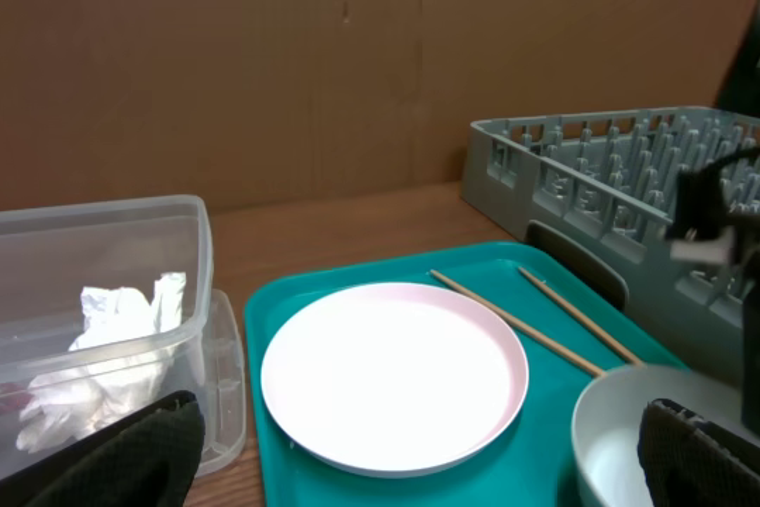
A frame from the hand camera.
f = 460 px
width across the large white round plate near (396, 372): 180 millimetres
